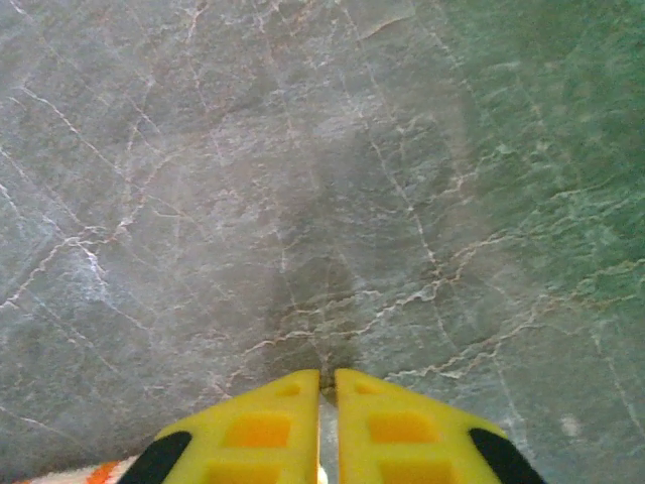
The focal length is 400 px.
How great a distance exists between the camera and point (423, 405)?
72 millimetres

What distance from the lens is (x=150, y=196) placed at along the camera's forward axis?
9.3cm

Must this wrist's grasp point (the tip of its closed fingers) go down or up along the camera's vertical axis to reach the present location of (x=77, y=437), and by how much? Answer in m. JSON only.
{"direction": "down", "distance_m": 0.018}

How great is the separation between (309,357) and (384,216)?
38 mm

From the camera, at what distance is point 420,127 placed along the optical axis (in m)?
0.083

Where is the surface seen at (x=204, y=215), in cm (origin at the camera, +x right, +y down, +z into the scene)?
(-2.9, -0.5, 9.2)

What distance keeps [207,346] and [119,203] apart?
4.0cm

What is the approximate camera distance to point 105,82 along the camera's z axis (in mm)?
90

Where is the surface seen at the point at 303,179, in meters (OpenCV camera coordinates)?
(-0.005, -0.013, 0.088)

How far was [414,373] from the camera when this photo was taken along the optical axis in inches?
3.58

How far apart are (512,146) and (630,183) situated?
0.97 inches

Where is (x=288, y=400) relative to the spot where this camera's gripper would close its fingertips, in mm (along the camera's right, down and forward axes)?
(-8, -5, -19)

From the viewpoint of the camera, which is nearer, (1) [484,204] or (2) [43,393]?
(1) [484,204]

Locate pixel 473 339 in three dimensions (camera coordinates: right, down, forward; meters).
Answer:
(0.033, 0.023, 0.088)

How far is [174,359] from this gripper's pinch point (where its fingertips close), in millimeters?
39

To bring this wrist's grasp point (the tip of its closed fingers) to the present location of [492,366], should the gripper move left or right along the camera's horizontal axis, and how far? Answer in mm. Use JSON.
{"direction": "right", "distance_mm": 37}

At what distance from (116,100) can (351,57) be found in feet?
0.179

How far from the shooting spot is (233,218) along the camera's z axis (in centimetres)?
9.1

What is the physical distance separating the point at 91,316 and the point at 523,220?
106mm

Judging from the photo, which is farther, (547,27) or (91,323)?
(91,323)

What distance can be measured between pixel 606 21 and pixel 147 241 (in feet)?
0.354

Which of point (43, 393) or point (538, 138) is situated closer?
point (538, 138)

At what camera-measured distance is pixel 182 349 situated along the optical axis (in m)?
0.097

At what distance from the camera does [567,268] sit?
0.083 meters

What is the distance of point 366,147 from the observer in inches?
3.34
